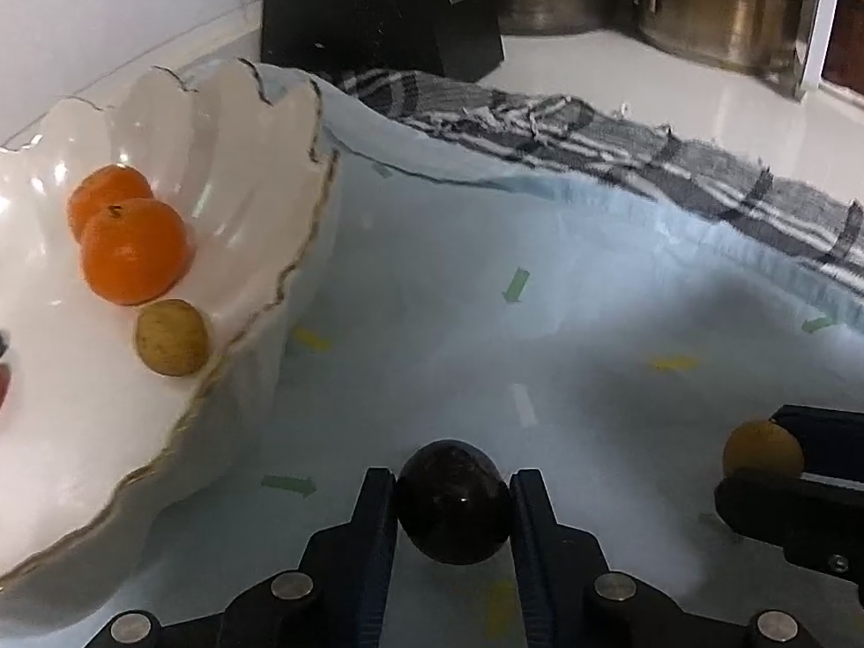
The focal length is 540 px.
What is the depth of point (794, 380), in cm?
15.9
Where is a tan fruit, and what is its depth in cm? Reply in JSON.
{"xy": [172, 336], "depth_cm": 16.2}
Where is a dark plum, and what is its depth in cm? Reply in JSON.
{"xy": [450, 503], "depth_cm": 11.0}
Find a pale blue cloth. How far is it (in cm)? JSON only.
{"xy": [547, 312], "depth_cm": 18.4}
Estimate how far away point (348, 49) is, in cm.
31.7
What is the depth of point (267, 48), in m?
0.35
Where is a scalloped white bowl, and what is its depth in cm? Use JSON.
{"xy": [248, 119], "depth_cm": 20.1}
